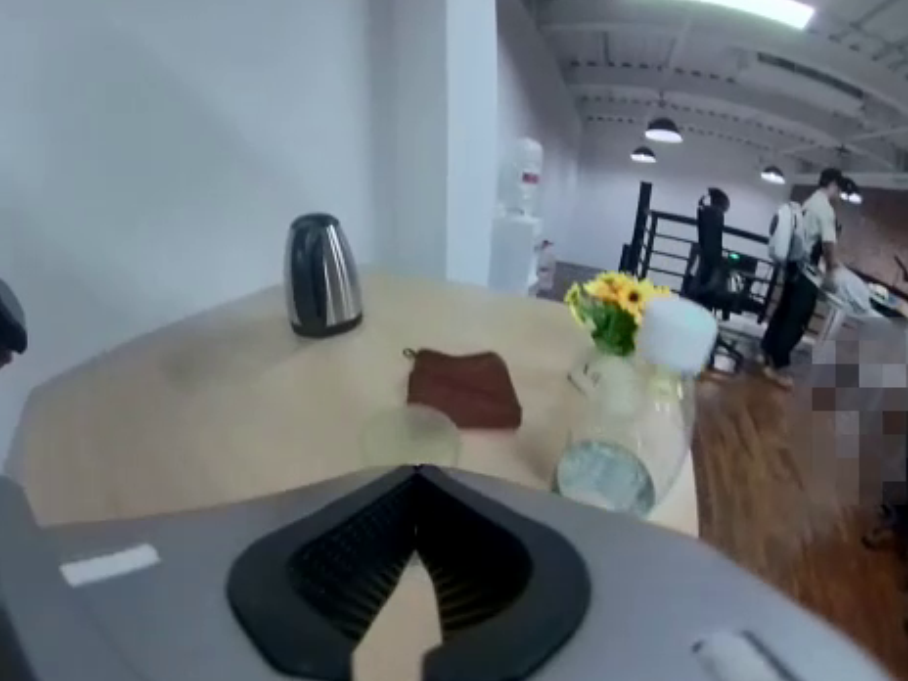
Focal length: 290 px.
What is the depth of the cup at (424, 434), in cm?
23.5
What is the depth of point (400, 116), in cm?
105.6
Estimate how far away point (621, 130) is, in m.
4.047
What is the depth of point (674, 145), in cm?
363.7
